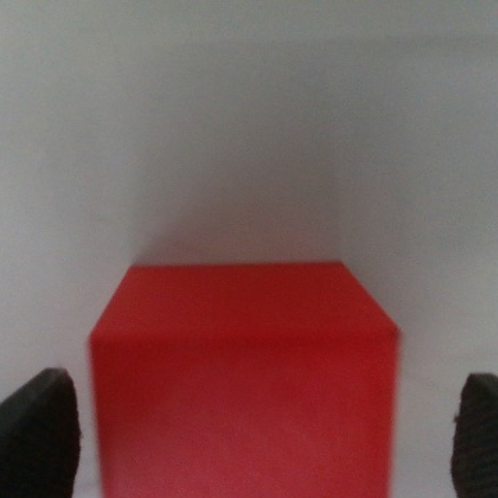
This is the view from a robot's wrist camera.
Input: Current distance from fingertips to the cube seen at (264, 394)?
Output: 9 mm
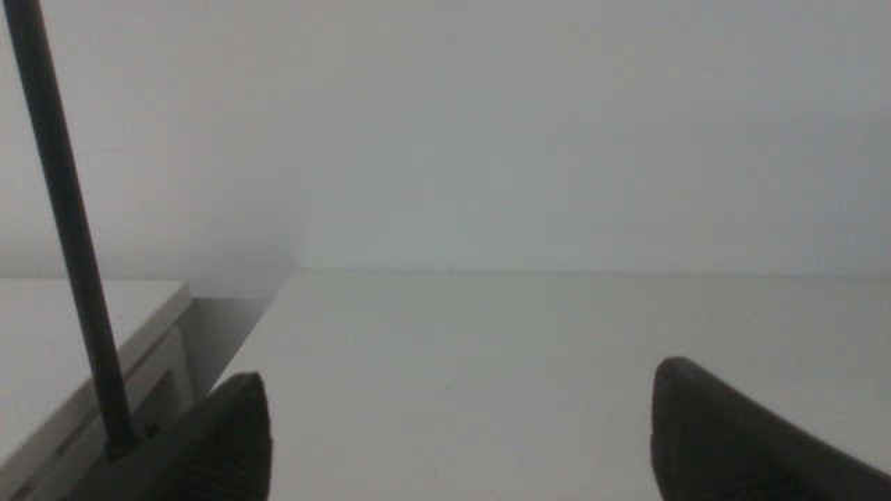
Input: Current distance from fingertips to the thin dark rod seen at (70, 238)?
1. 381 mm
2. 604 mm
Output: 1
